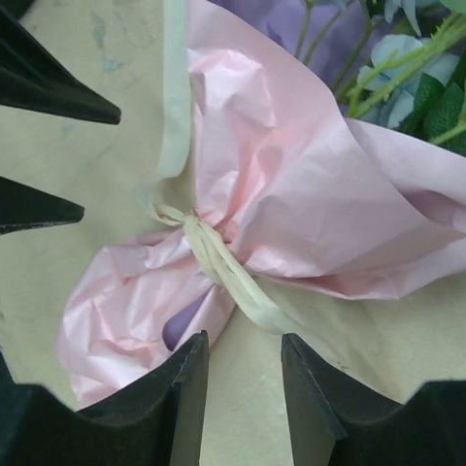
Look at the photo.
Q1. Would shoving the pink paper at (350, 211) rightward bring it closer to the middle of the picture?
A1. No.

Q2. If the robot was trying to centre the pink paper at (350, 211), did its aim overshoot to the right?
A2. No.

